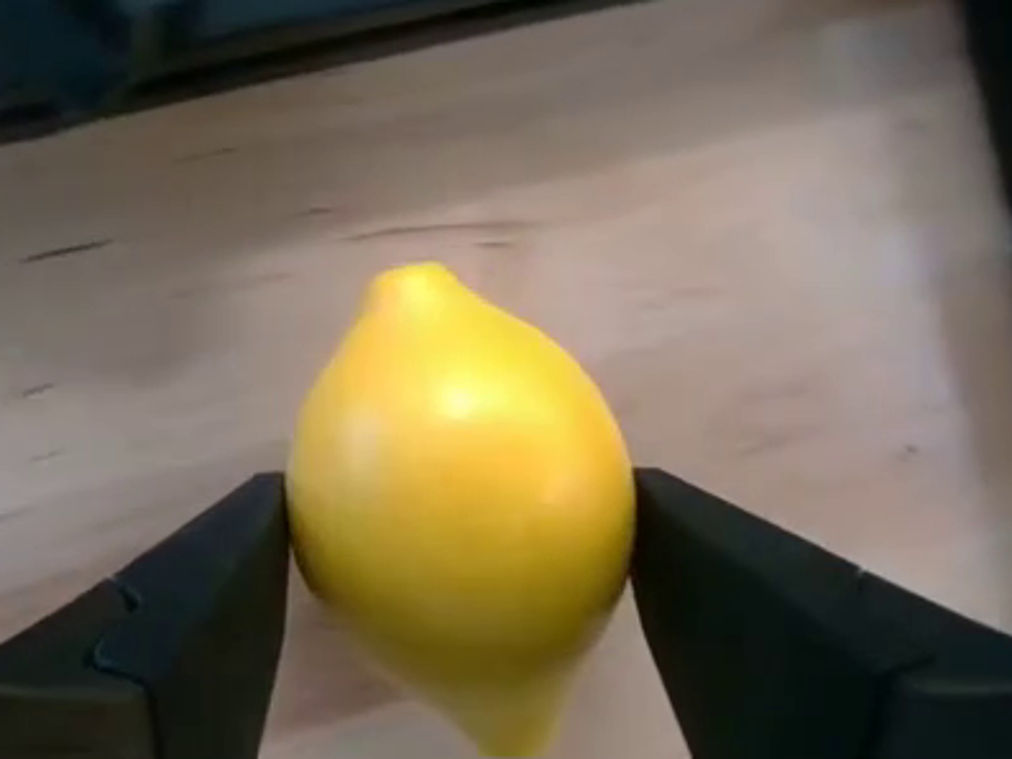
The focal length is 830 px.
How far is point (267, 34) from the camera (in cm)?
10.9
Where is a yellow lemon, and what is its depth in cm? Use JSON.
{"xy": [461, 491], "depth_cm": 8.6}
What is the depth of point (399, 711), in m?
0.125
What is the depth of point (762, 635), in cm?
7.3
